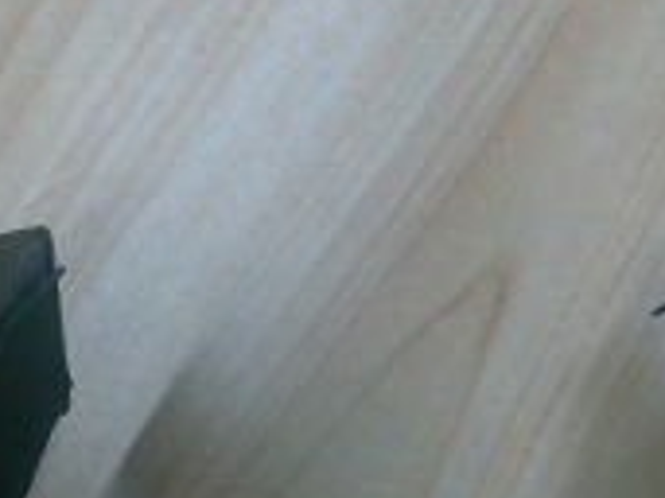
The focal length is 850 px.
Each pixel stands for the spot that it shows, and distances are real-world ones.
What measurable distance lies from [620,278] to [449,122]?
0.033m

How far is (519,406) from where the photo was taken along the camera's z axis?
10.9cm

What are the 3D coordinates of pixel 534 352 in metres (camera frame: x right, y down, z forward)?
(0.027, 0.014, 0.112)

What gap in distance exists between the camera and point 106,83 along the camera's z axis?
0.135 m

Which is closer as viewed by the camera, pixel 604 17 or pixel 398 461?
pixel 398 461

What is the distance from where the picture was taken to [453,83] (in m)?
0.129

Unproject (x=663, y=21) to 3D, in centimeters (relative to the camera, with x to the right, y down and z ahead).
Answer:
(5.0, -3.4, 12.9)

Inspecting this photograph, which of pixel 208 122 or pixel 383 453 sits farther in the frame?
pixel 208 122

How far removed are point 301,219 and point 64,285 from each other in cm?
3.6

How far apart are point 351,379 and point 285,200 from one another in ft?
0.094

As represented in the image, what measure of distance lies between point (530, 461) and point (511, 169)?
1.63 inches

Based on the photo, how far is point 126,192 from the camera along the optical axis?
4.99 inches

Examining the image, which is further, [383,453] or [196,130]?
[196,130]

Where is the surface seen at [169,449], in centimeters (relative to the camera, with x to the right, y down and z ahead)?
(-2.2, 2.7, 11.2)

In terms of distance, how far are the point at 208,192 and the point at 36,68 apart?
38 mm

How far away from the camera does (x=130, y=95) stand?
0.438 feet

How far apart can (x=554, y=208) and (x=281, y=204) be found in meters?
0.039

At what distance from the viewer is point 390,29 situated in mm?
133

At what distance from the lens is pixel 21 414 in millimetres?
85

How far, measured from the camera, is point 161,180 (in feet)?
0.417

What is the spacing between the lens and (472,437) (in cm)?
10.9
